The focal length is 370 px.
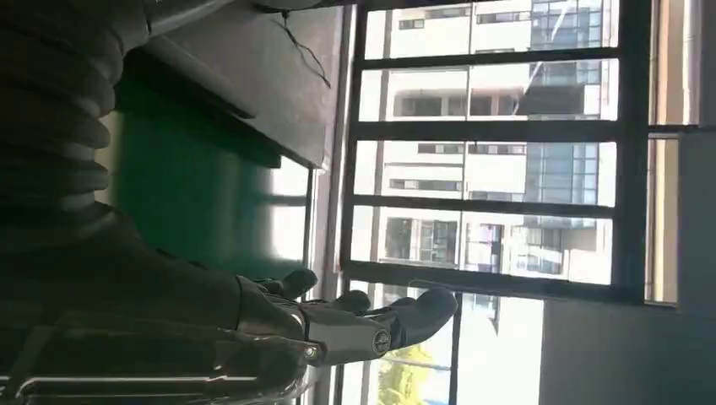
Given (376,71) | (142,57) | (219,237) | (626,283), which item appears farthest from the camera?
(376,71)

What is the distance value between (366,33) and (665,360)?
123.15 inches

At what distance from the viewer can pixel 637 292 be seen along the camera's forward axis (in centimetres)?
229.3

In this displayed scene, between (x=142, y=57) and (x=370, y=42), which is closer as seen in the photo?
(x=142, y=57)

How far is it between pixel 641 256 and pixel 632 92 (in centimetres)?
110.6

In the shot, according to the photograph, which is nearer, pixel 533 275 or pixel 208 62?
pixel 208 62

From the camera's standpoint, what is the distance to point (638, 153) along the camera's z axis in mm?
2398

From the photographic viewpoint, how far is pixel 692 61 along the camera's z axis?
230.8 centimetres

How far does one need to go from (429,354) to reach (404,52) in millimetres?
2408

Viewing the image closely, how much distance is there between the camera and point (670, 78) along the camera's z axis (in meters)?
2.360

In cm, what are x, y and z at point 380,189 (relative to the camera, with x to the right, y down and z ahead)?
(17.7, -12.7, 296.2)

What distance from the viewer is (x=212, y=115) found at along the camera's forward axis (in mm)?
486

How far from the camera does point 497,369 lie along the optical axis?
248.6 centimetres

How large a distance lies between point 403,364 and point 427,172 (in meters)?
1.467

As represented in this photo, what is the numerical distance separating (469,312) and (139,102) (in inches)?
101.98

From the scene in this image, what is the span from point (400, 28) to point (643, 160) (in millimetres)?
2075

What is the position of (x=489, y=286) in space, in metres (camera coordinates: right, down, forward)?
(0.930, 0.579, 2.592)

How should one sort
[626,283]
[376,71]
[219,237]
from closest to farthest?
1. [219,237]
2. [626,283]
3. [376,71]

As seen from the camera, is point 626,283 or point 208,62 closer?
point 208,62

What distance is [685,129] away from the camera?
2280mm

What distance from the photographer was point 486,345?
253.1 cm

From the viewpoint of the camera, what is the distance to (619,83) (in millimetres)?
2491

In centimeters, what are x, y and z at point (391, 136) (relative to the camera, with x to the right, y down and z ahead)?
(26.8, -56.2, 298.3)
